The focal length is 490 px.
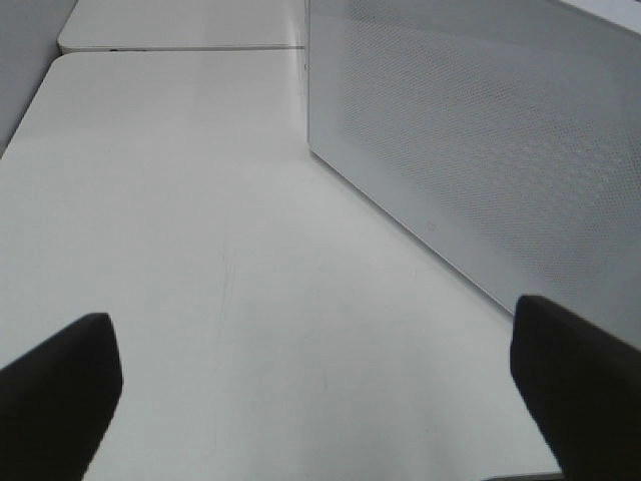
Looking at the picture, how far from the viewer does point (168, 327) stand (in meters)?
0.400

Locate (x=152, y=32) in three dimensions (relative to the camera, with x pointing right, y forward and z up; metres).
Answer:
(-0.242, 0.726, 0.271)

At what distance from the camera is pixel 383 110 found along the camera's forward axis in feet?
1.339

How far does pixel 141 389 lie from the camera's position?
1.197 feet

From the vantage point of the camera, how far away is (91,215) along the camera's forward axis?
48.3cm

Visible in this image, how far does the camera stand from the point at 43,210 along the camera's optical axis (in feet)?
1.602

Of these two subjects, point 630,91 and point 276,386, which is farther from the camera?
point 276,386

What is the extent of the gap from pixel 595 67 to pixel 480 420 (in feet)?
0.783

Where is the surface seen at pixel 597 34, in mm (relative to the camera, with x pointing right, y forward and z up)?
(138, 247, 91)

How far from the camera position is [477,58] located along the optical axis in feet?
1.020

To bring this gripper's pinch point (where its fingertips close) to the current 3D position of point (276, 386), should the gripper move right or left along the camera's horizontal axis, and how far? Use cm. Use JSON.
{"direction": "left", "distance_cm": 3.1}

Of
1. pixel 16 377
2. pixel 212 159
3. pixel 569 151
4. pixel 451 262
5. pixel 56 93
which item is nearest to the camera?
pixel 16 377

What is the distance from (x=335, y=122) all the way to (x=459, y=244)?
0.164 m

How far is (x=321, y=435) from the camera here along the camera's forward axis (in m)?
0.341

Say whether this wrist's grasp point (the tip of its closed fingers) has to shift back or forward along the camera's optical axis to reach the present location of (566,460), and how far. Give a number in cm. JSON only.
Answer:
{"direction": "back", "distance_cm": 1.9}

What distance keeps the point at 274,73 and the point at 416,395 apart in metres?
0.449

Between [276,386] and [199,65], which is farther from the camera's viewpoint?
[199,65]

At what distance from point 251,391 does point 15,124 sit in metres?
0.448

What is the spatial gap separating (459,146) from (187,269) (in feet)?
0.823

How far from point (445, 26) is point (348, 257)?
20.9cm

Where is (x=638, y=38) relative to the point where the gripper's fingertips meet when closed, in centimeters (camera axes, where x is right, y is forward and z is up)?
(15.0, 11.3, 11.6)

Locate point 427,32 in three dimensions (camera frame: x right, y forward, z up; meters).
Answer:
(0.073, 0.334, 0.125)

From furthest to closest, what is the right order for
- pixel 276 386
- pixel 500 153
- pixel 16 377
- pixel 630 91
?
pixel 276 386, pixel 500 153, pixel 630 91, pixel 16 377

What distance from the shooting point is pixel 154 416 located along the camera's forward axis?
35.1 centimetres

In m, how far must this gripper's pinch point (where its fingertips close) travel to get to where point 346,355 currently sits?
0.272

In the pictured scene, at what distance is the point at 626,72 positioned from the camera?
0.244m
